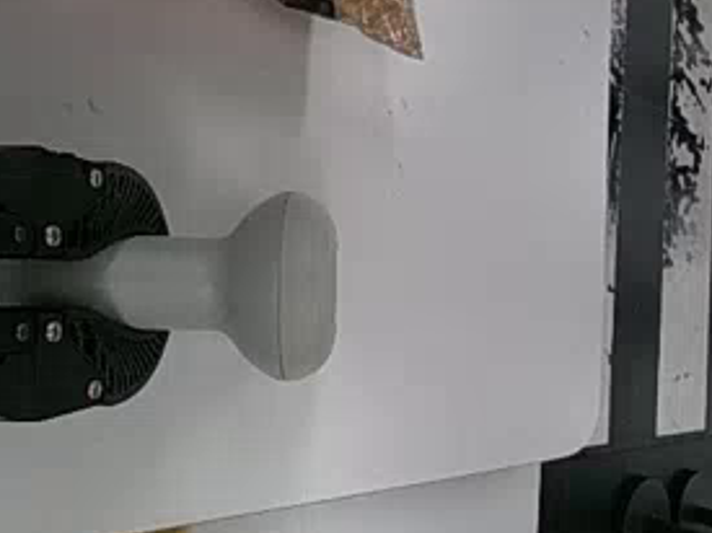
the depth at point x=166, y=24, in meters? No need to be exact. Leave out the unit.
0.24
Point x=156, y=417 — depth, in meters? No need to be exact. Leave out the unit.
0.23
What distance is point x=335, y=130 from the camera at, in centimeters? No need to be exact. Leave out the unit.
29
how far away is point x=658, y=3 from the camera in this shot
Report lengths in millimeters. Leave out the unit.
2100
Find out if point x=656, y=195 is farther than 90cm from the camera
Yes
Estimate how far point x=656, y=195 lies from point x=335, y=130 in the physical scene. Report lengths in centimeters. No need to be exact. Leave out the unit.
208
